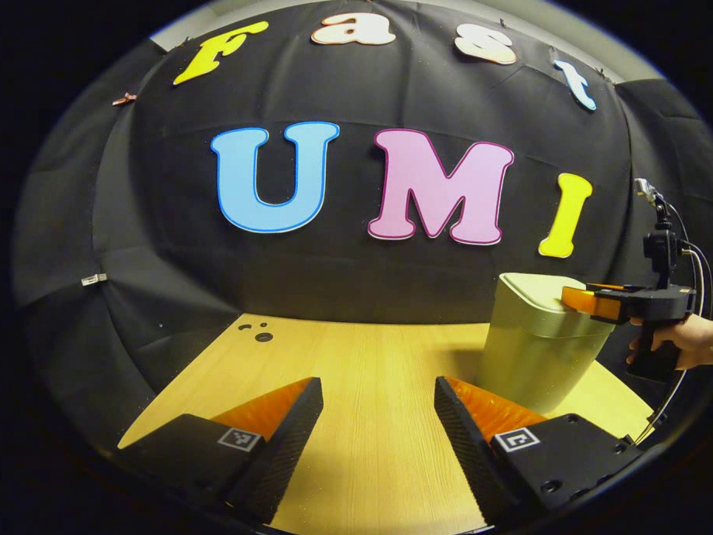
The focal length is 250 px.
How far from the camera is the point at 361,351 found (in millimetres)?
623

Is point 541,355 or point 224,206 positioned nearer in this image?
point 541,355

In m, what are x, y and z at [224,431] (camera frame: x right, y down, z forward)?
(-0.053, 0.070, 0.064)

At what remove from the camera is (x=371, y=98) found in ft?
1.444

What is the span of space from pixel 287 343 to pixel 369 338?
0.778 feet

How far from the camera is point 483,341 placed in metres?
0.647

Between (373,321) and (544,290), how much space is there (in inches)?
19.90

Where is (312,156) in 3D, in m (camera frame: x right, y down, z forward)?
(-0.103, -0.283, 0.504)

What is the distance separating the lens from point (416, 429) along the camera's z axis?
0.352m

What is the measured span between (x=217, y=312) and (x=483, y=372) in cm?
80.7

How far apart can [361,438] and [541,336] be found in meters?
0.353

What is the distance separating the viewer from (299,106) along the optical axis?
0.455m

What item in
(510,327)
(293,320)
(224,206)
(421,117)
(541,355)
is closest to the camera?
(541,355)

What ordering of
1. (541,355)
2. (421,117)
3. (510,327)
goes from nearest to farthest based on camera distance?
(541,355)
(510,327)
(421,117)

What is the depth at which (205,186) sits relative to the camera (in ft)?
1.772

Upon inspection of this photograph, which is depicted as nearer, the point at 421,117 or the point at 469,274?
the point at 421,117

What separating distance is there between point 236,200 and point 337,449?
64.7cm

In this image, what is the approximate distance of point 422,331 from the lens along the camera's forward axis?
0.725 m

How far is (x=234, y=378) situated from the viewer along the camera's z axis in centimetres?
48.0

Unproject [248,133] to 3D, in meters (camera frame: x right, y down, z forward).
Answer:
(-0.268, -0.369, 0.481)

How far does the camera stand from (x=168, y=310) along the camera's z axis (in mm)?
680

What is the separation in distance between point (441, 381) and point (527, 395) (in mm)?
345

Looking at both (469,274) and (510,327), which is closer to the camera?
(510,327)
